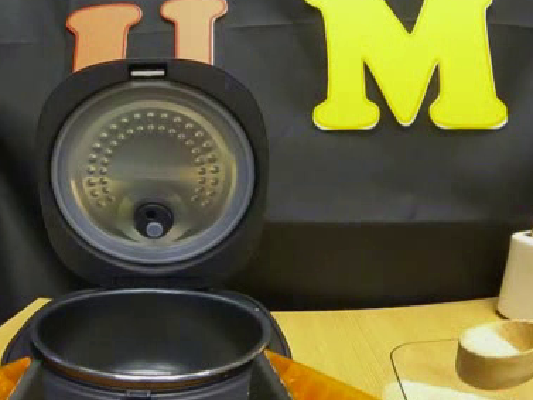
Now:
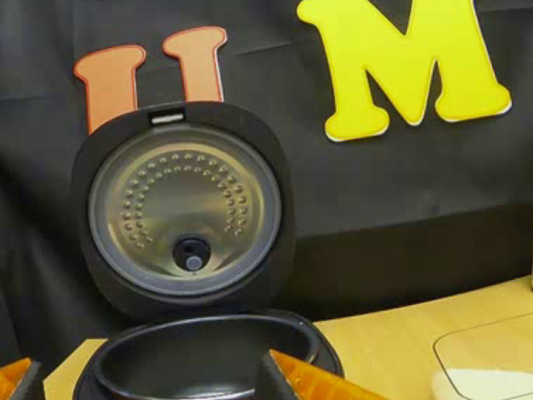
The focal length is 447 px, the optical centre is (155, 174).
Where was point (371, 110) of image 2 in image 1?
[362, 103]
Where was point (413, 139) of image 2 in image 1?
[401, 139]
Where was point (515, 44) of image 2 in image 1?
[521, 62]
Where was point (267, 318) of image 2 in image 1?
[223, 299]
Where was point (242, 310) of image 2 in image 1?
[197, 287]
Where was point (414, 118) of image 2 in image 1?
[406, 118]
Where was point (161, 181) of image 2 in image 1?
[132, 138]
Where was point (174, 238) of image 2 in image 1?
[138, 200]
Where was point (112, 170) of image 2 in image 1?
[82, 119]
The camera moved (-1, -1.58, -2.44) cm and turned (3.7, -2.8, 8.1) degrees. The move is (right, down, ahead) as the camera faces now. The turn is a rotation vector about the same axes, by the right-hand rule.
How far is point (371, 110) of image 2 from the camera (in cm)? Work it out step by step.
Same point in image 1: (362, 103)
Lens distortion: too large to triangulate
Depth ≈ 67.3 cm
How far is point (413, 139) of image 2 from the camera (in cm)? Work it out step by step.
Same point in image 1: (401, 139)
Lens distortion: too large to triangulate
Depth ≈ 64.7 cm
